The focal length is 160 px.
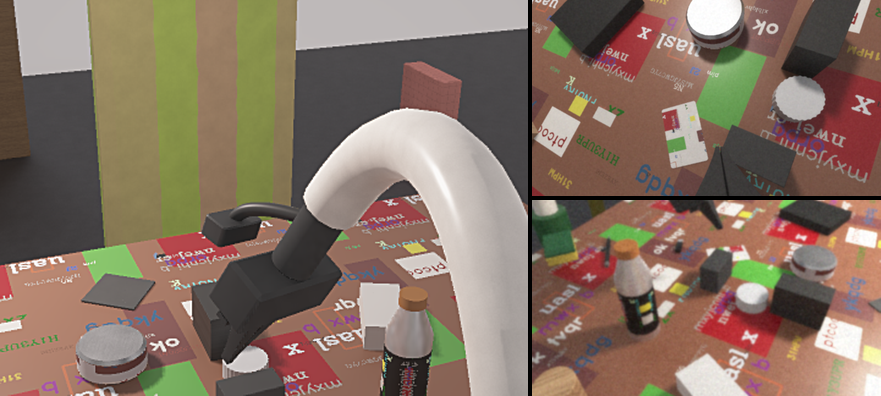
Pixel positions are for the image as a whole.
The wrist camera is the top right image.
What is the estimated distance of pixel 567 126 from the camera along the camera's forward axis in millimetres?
275

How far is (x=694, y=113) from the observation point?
0.783 ft

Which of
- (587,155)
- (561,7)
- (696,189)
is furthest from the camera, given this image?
(561,7)

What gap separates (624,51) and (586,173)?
0.205m

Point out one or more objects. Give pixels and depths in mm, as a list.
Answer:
- can (716, 19): 230 mm
- block (822, 33): 172 mm
- card (684, 135): 234 mm
- cap (798, 99): 196 mm
- box (760, 155): 163 mm

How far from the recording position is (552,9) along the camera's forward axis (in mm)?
350

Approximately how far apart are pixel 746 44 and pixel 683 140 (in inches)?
6.75

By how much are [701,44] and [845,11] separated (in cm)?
17.1

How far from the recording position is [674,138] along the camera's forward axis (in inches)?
9.26

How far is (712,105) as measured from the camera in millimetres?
237

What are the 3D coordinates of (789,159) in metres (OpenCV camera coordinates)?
(0.080, 0.060, 0.157)

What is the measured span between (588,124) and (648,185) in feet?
0.469

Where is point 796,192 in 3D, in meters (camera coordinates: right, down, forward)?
(0.108, 0.114, 0.193)

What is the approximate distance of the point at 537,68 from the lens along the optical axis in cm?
31.8

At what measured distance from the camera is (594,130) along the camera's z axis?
0.263 m

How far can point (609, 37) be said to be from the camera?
0.976ft

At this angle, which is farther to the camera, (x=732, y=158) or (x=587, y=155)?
(x=587, y=155)

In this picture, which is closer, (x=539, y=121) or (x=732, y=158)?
(x=732, y=158)
